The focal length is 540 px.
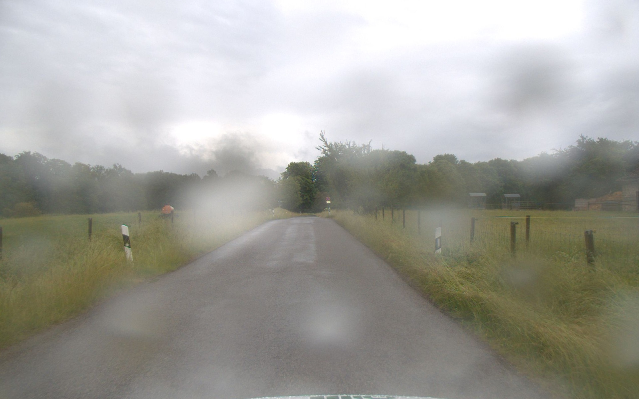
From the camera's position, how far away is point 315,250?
52.7 feet

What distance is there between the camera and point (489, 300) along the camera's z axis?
23.5 feet

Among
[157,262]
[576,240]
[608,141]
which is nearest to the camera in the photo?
[157,262]

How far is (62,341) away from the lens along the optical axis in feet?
20.5

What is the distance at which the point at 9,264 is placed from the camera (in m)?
9.93

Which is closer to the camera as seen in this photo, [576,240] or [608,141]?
[576,240]

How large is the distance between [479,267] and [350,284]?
2.39 metres

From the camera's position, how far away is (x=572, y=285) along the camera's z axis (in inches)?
289

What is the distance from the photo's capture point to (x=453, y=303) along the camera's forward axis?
8246 mm

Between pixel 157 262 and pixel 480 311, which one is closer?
pixel 480 311

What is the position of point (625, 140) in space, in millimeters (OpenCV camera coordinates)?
(41330, -7241, 73720)

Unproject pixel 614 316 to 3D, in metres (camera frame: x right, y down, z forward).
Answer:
(3.11, 1.23, 5.77)

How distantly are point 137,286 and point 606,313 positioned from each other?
7.76m

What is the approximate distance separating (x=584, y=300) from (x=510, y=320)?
66.7 inches

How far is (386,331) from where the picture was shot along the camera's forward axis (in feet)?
21.3

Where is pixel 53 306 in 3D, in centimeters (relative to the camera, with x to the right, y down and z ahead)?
(-374, 146, 742)

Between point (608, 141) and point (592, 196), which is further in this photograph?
point (608, 141)

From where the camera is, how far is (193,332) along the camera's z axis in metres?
6.41

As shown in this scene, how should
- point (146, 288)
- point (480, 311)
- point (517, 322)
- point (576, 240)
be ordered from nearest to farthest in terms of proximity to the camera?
1. point (517, 322)
2. point (480, 311)
3. point (146, 288)
4. point (576, 240)

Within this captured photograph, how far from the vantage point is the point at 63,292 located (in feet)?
26.0

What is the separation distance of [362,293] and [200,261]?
665cm

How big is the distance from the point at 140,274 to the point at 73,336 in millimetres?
4316

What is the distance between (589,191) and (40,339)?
7076 centimetres
